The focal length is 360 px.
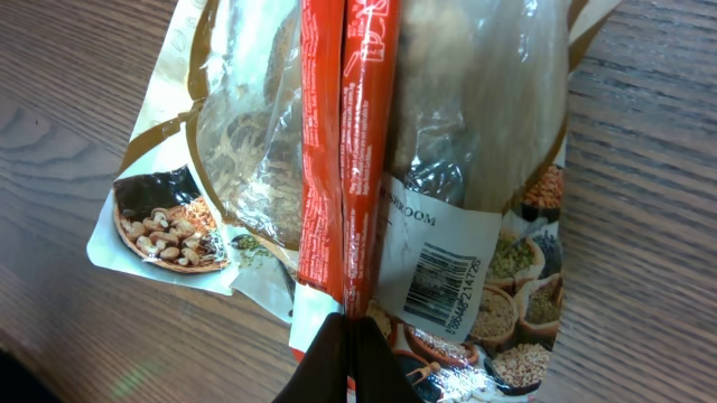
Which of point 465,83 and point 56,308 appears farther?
point 56,308

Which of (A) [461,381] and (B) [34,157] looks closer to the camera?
(A) [461,381]

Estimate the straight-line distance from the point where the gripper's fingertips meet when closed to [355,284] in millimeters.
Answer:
18

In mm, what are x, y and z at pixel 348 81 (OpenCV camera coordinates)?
(-1, -25, 75)

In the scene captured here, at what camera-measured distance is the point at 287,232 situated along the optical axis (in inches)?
4.02

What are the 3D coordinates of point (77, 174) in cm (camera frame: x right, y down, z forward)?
(-14.4, -1.3, 18.6)

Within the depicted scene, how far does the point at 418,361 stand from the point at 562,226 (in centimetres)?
5.5

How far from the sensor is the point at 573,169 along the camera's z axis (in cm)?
9.6

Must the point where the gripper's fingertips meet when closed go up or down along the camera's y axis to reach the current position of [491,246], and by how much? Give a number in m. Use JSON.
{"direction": "up", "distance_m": 0.024}

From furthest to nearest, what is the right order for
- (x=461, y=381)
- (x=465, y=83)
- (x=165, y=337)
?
1. (x=165, y=337)
2. (x=461, y=381)
3. (x=465, y=83)

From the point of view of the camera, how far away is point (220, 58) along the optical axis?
11.5 centimetres

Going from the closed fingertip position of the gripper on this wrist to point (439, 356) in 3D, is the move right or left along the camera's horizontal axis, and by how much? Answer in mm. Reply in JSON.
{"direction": "right", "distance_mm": 24}

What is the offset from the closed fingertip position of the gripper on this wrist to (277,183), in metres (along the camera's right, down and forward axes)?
(-0.021, -0.040, 0.005)

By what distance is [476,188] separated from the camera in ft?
0.26

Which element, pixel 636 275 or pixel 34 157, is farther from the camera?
pixel 34 157

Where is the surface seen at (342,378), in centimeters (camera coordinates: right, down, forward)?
(-0.2, 3.3, 6.7)

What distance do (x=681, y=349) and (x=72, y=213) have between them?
263 mm

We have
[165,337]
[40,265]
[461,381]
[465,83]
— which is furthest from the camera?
[40,265]

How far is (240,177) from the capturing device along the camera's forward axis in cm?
10.3

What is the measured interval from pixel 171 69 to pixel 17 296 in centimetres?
23.8

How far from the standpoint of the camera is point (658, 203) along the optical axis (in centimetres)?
9.0

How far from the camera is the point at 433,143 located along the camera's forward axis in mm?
79

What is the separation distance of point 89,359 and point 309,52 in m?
0.25

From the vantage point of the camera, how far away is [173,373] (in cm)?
19.1

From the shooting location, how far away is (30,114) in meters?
0.19

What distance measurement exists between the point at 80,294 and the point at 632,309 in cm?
26.5

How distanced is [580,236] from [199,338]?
0.550ft
